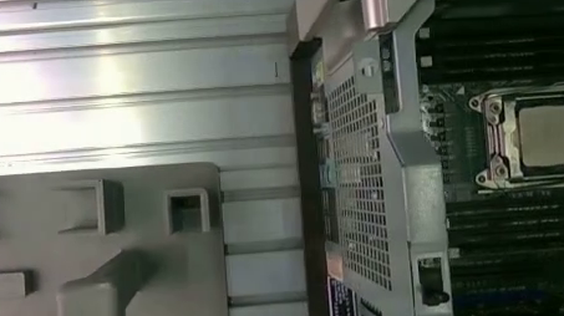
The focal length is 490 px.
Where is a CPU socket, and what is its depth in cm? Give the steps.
Position in the image: (542, 136)
Edge pixels: (536, 88), (544, 187)
Apparent size = sqrt((544 - 536)^2 + (187 - 88)^2) = 99 px
Real size: about 7.3 cm
Depth = focal length * real size / apparent size = 490 * 7.3 / 99 = 36.1 cm
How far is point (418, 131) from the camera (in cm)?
22.1
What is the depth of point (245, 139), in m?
0.37
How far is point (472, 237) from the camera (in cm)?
35.5
